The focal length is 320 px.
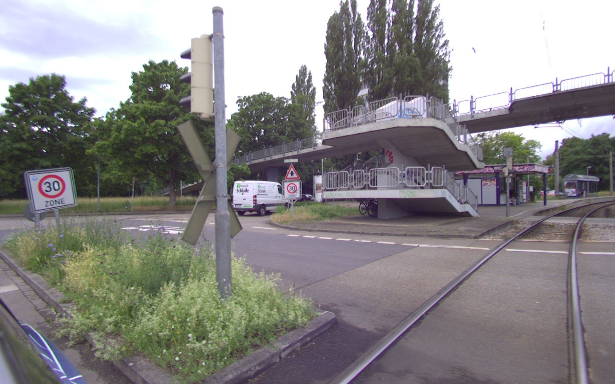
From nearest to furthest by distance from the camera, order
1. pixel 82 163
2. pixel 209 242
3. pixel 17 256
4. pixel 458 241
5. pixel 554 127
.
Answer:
pixel 17 256, pixel 458 241, pixel 209 242, pixel 554 127, pixel 82 163

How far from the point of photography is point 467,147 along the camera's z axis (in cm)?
1571

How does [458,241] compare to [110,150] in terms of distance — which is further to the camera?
[110,150]

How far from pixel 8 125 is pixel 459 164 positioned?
112 ft

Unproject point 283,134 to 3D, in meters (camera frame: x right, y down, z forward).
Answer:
(-2.78, -7.94, 46.49)

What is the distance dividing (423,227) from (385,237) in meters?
2.80

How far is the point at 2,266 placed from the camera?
24.0 ft

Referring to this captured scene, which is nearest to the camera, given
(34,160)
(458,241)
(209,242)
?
(458,241)

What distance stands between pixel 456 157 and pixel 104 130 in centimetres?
2585

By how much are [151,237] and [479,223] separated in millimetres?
13190

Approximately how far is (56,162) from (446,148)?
30.7 meters

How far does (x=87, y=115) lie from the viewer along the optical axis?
29376 mm

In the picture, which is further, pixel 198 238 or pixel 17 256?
pixel 198 238

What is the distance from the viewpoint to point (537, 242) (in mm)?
9209

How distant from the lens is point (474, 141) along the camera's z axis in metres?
16.8

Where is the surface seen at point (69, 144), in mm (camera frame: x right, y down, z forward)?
(-19659, -3812, 26975)

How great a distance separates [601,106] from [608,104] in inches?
10.8

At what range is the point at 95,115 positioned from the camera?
2954 cm

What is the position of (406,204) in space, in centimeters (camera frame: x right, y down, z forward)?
(517, 68, 1593)

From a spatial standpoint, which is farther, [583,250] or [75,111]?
[75,111]

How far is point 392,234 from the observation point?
1100 centimetres

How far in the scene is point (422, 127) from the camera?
42.6 feet

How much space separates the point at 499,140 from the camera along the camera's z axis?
249 ft
